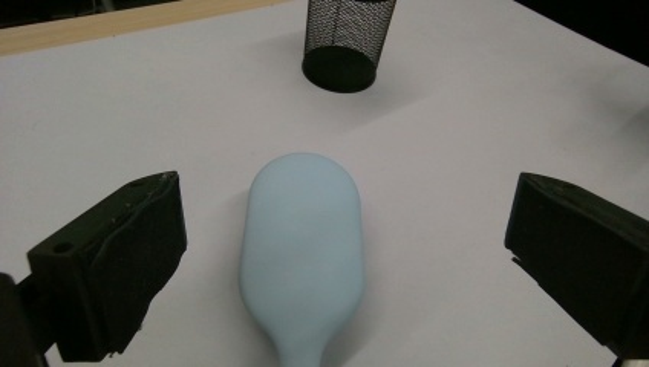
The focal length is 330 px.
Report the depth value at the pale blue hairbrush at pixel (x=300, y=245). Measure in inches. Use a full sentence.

The range from the camera to the pale blue hairbrush at pixel (x=300, y=245) is 7.6 in.

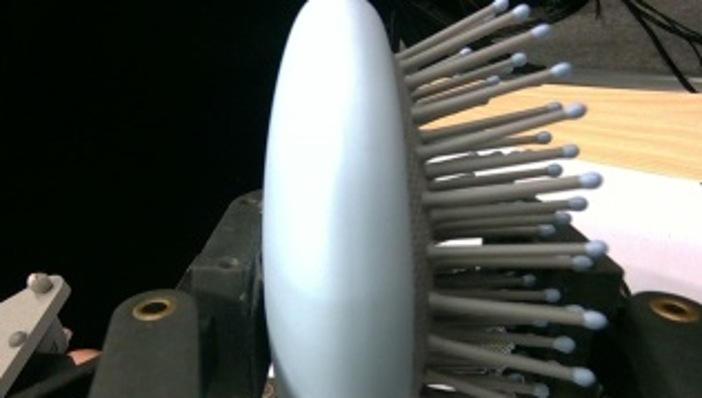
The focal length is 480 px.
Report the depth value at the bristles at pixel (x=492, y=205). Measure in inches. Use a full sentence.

The range from the camera to the bristles at pixel (x=492, y=205) is 3.1 in.

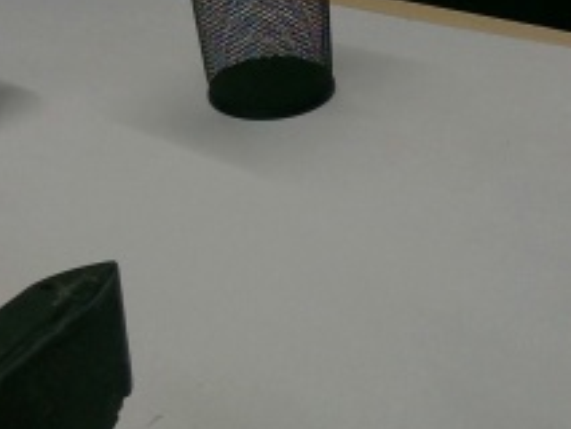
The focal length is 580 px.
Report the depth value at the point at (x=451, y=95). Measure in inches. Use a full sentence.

The range from the camera to the point at (x=451, y=95) is 14.5 in.

